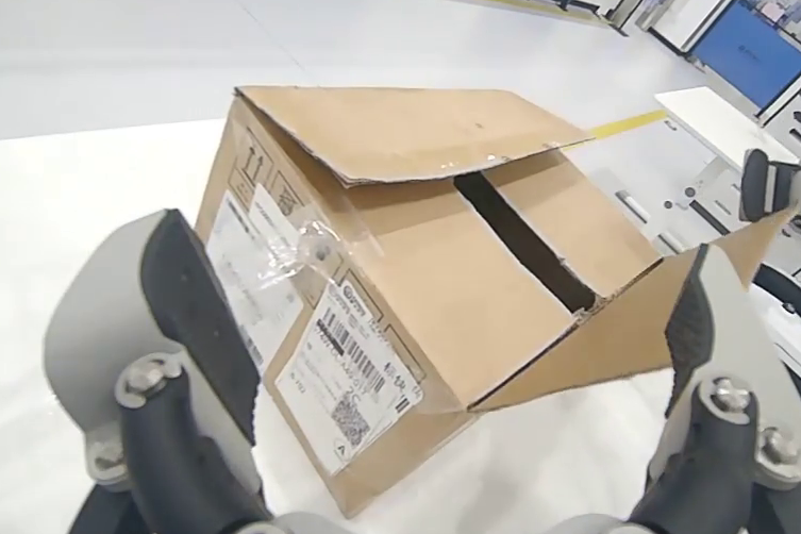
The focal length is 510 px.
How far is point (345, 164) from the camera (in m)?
0.28
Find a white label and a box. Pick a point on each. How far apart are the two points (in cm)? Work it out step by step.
White label: pixel (347, 386), depth ~ 29.2 cm
Box: pixel (418, 265), depth ~ 28.7 cm
Difference across the image ~ 8.2 cm
Depth difference = 29.2 - 28.7 = 0.5 cm
Straight-line distance = sqrt(difference across the image**2 + depth difference**2) = sqrt(8.2**2 + 0.5**2) = 8.2 cm
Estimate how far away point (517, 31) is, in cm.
388.1
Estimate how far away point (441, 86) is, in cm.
252.5
